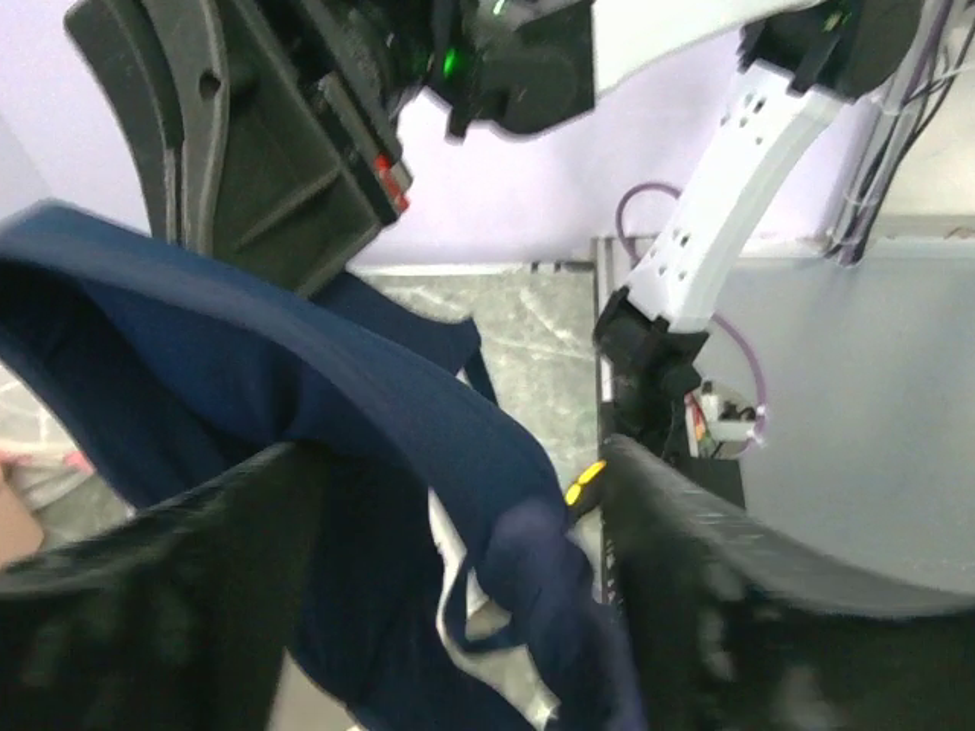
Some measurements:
With respect to the gripper, is the fabric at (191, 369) located on the left or on the right?
left

depth of the fabric
12.8 centimeters

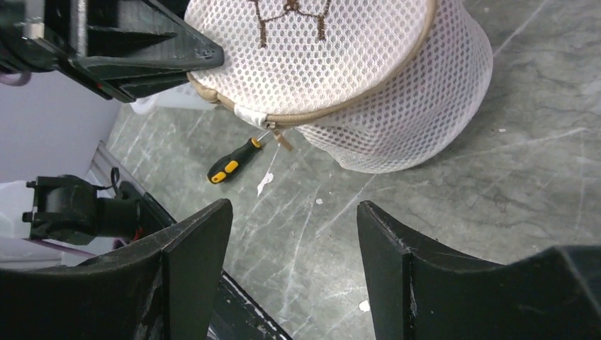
With respect to the gripper, is the laundry bag at (363, 72) located on the left or on the right?
right

depth of the laundry bag at (363, 72)
17.8 centimeters

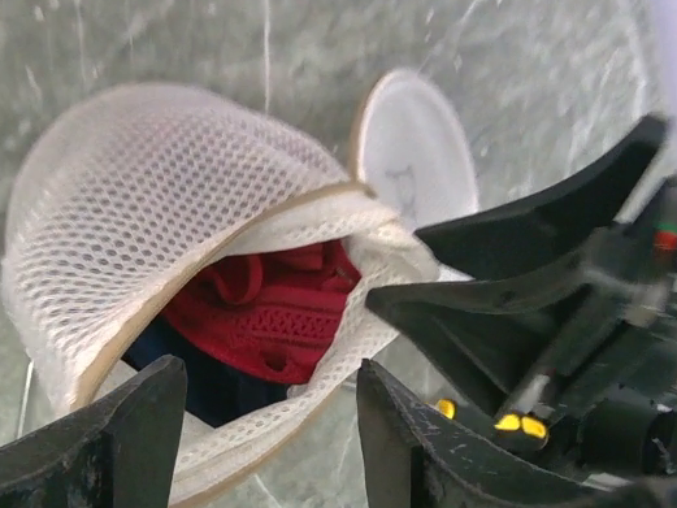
With respect to the gripper, is the laundry bag at (169, 182) located on the left or on the right?
left

depth of the laundry bag at (169, 182)
21.0 centimeters

